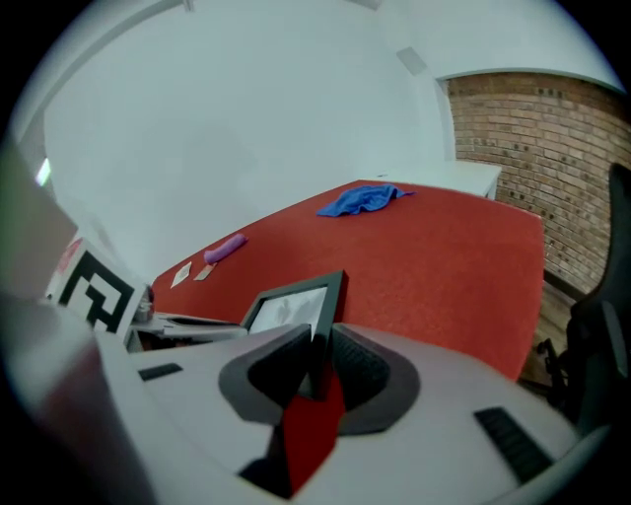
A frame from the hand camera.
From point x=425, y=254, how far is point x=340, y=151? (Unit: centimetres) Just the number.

72.5

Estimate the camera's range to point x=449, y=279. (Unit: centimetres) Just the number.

15.8

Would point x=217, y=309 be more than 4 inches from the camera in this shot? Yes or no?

yes

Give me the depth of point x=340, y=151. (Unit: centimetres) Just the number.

69.7

